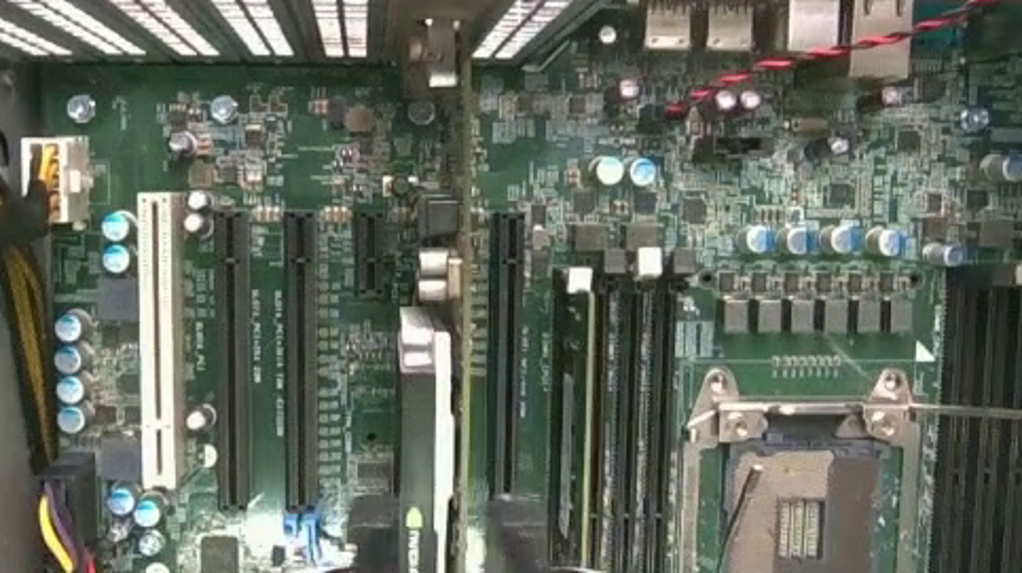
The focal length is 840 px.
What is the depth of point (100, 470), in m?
0.25
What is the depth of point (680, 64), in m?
0.25
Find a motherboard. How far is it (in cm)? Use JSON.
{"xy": [595, 286], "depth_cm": 24.0}
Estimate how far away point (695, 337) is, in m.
0.26
